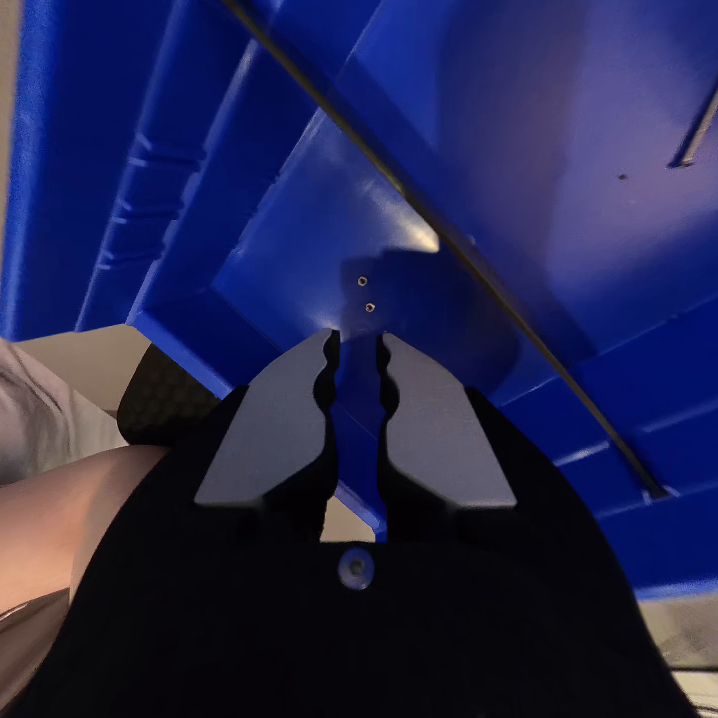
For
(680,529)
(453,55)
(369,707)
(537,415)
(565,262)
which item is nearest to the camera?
(369,707)

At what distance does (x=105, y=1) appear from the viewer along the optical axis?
0.063 metres

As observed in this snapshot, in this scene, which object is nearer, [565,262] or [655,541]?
[655,541]

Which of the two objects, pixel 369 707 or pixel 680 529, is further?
pixel 680 529

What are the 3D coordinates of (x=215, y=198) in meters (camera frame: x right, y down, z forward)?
(-0.064, -0.072, 0.134)

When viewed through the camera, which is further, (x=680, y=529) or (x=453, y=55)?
(x=453, y=55)

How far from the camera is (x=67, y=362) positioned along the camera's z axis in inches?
11.02

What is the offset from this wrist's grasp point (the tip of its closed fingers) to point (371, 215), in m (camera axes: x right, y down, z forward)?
(0.007, -0.063, 0.012)

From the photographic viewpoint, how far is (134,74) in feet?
0.249

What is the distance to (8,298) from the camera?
3.99 inches

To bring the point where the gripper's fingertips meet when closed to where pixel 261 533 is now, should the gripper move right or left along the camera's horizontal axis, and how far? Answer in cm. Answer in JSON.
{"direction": "left", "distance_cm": 1.8}

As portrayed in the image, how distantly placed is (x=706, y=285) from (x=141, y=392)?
352 millimetres

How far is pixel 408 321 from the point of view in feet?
0.581

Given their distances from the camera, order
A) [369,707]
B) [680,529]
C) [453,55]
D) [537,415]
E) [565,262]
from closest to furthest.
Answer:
1. [369,707]
2. [680,529]
3. [453,55]
4. [565,262]
5. [537,415]

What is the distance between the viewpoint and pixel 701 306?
0.135m

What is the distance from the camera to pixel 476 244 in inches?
5.83

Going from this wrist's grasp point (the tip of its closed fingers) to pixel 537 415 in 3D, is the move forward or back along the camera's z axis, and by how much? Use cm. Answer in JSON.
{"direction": "forward", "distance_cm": 2.1}

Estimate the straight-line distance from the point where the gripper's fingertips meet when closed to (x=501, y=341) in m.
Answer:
0.085

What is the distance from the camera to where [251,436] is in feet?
0.249

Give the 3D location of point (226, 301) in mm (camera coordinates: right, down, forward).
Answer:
(-88, -38, 200)

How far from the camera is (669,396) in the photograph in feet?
0.396

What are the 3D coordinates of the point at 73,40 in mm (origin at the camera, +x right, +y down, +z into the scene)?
(-60, -67, 64)

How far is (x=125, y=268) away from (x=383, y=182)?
0.122 meters

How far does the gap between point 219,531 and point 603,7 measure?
7.66 inches

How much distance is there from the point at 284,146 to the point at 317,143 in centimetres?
1.6

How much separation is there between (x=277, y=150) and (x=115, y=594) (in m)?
0.164

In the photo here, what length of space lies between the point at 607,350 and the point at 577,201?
0.076 m
